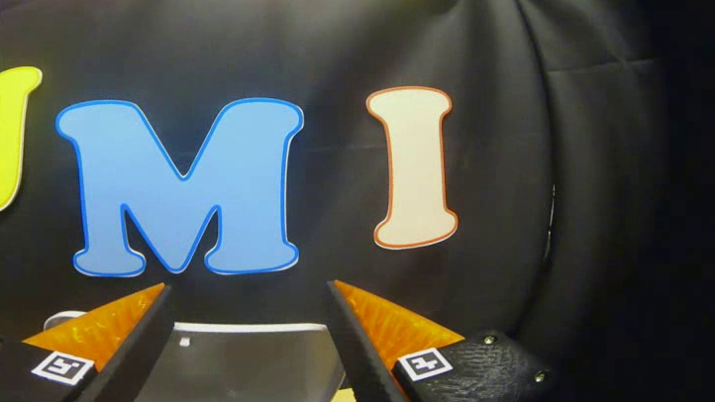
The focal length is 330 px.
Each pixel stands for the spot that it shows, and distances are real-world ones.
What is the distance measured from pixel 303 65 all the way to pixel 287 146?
0.14 metres

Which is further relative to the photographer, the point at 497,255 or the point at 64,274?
the point at 497,255

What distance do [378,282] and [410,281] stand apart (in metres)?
0.07

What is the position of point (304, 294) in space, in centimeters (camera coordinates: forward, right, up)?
(47.0, -7.2, -16.5)

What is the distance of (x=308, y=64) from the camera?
436mm

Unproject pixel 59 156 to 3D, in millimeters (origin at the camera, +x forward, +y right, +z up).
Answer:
(286, -394, 53)

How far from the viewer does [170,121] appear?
1.165 feet

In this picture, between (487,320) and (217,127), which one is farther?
(487,320)

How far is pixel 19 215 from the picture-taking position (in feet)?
0.86

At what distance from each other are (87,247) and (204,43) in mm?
380

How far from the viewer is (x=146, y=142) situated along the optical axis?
33.1cm

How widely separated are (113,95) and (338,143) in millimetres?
339

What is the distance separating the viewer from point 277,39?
1.356 ft

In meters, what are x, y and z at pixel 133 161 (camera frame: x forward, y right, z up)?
(0.326, -0.280, 0.049)

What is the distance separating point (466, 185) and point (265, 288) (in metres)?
0.40

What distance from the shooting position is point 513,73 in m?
0.59

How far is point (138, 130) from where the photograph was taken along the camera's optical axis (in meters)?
0.32

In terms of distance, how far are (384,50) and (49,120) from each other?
55.5 centimetres

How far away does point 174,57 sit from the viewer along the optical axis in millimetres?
349

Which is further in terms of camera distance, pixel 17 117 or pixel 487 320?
pixel 487 320

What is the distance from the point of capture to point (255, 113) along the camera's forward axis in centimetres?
40.1
